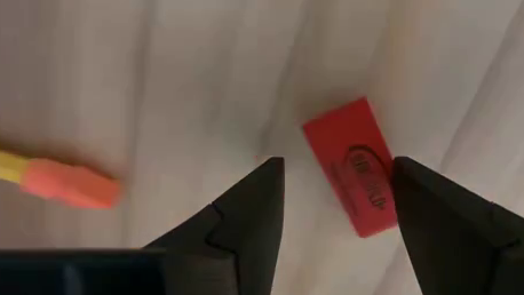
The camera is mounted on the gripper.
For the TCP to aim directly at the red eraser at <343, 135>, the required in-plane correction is 0.1 cm to the left and 1.0 cm up.
